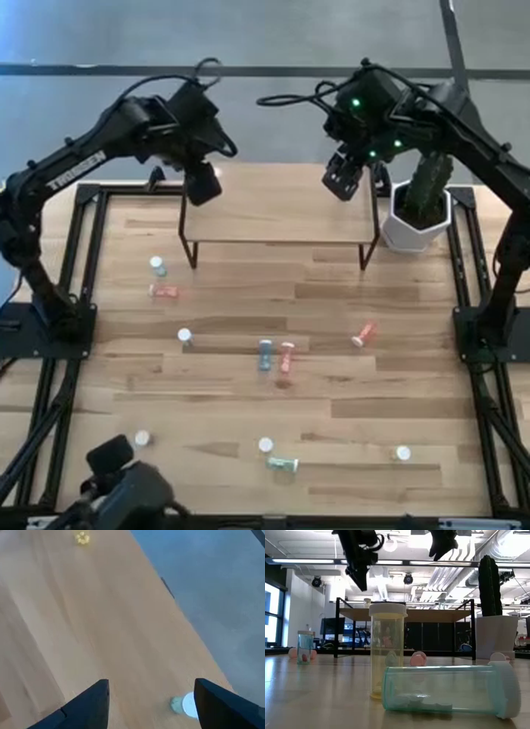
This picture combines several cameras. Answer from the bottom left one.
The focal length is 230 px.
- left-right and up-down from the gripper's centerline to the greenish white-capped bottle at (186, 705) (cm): right by 4; down by 9
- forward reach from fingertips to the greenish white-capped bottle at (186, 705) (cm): 11
